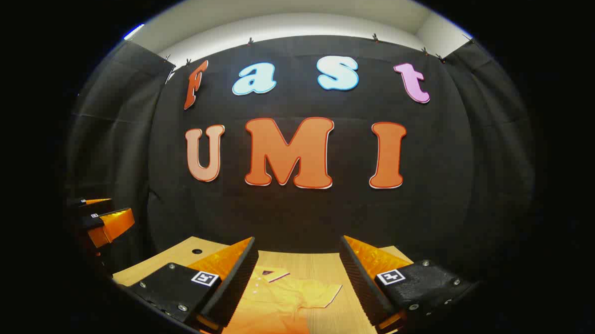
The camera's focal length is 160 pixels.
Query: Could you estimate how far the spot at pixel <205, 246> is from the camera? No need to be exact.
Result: 61 centimeters.
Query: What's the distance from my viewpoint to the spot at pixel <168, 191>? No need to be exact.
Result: 64 centimeters.
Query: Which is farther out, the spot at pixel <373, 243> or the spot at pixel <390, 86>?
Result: The spot at pixel <373, 243>.
